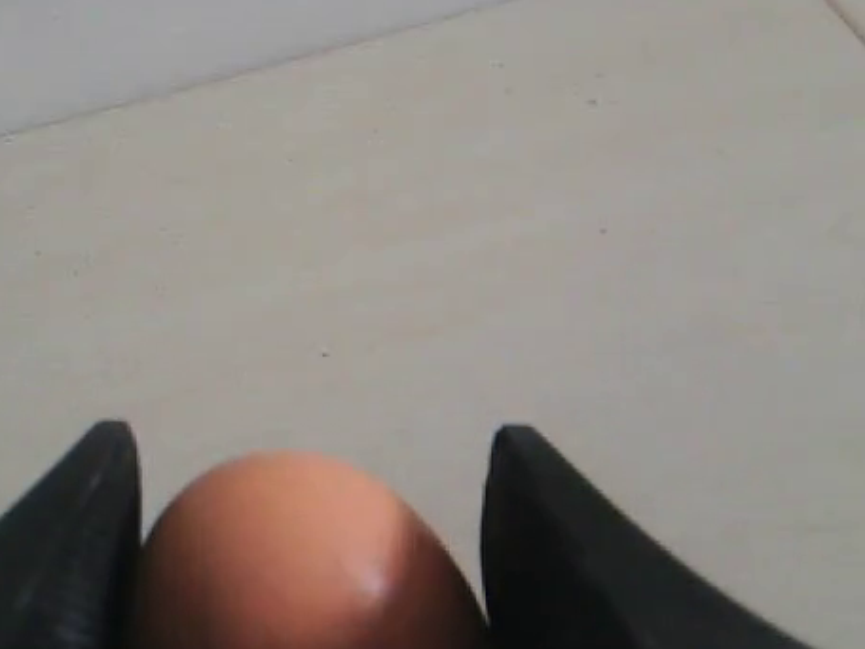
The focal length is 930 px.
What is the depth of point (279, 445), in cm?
32.7
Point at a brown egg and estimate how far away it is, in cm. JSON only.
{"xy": [304, 608], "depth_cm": 8.8}
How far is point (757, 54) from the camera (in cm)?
40.7
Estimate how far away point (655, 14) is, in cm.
43.4
